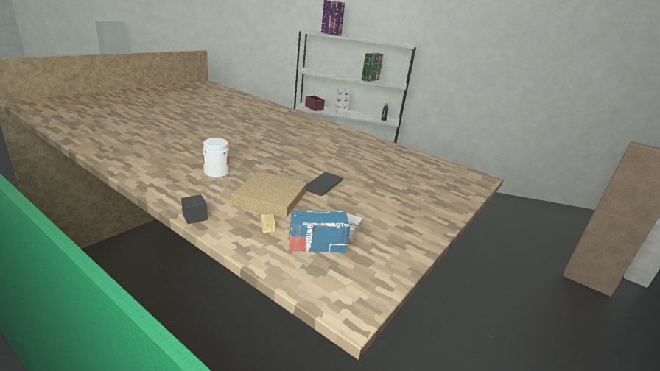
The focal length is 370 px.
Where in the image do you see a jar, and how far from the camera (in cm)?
(216, 157), 114.3 cm

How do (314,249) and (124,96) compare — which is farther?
(124,96)

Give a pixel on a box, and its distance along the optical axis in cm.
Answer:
[318, 231], 87.1 cm

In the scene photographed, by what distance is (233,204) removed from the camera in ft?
3.43

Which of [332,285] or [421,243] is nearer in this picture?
[332,285]

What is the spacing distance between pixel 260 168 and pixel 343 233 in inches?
20.18

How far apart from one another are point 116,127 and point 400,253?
3.970 feet

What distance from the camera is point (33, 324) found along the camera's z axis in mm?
987

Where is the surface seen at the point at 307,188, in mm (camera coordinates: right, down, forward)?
(-71, 10, 1166)

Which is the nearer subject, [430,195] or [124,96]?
[430,195]

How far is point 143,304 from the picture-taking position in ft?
5.80

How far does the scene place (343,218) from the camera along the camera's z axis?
2.962 ft

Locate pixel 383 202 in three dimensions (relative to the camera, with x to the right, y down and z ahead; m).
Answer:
(0.167, 0.054, 1.158)

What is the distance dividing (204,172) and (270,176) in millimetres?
218

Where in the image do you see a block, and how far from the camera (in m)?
(267, 223), 0.936 m

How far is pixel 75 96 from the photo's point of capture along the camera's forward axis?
1749 millimetres

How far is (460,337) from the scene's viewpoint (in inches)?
71.18

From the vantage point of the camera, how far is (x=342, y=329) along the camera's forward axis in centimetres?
69.9

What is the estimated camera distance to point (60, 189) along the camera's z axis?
1872 millimetres

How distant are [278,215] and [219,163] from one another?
28.7cm
